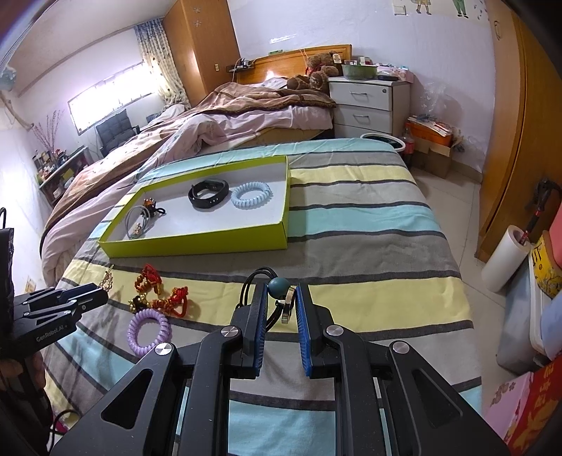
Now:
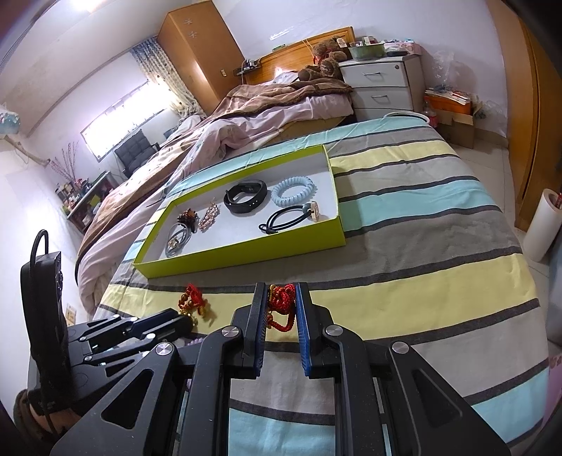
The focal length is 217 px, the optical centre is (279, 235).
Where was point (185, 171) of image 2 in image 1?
[159, 159]
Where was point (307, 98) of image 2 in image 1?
[290, 107]
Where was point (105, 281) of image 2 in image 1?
[68, 257]
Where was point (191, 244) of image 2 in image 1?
[153, 230]
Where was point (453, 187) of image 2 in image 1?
[400, 210]
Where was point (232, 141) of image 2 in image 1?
[209, 137]
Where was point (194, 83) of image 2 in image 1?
[186, 72]
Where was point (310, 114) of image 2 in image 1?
[289, 123]
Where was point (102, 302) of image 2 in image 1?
[64, 276]
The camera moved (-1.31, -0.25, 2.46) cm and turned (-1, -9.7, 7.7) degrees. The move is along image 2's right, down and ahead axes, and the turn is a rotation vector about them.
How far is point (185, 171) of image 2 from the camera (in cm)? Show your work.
In image 1: (159, 159)
Lens distortion: too large to triangulate
Depth ≈ 70.3 cm
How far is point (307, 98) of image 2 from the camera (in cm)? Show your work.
In image 1: (290, 107)
Lens distortion: too large to triangulate
Depth ≈ 95.7 cm
